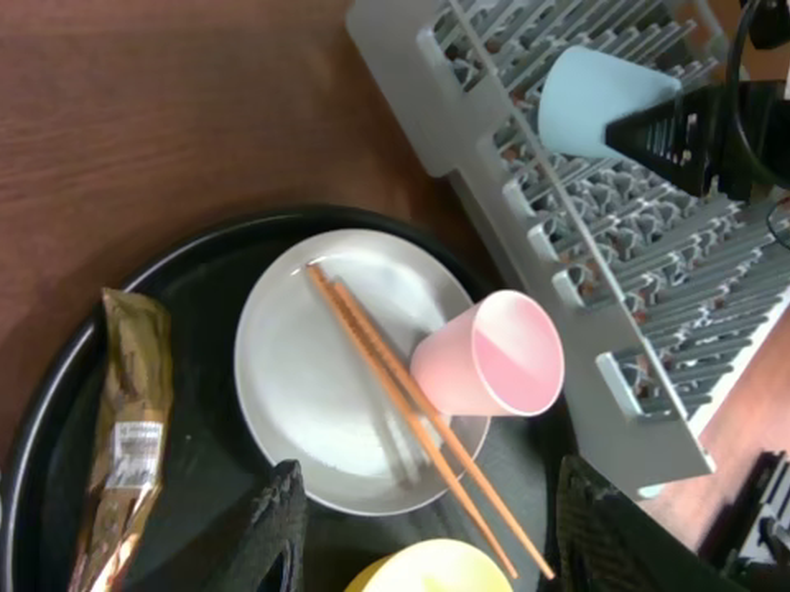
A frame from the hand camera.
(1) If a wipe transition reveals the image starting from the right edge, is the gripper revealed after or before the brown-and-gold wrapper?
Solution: before
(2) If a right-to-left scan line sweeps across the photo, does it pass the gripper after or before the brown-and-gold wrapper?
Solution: before
